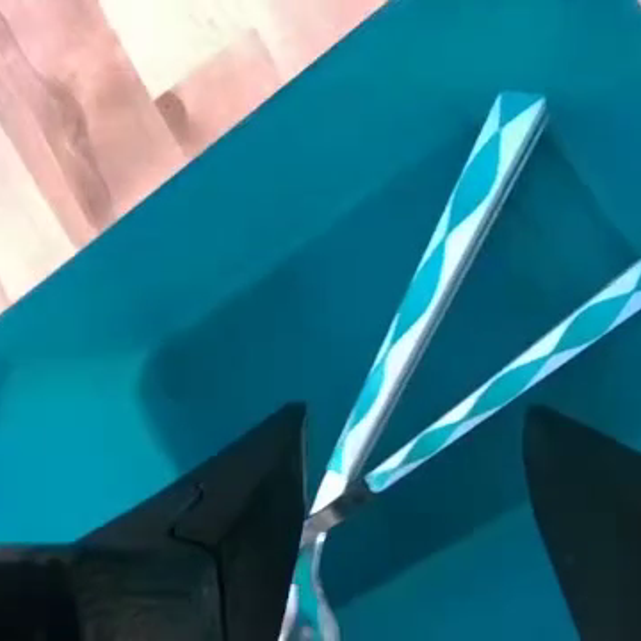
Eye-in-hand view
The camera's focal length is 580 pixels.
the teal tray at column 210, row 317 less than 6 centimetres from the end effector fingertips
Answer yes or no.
No.
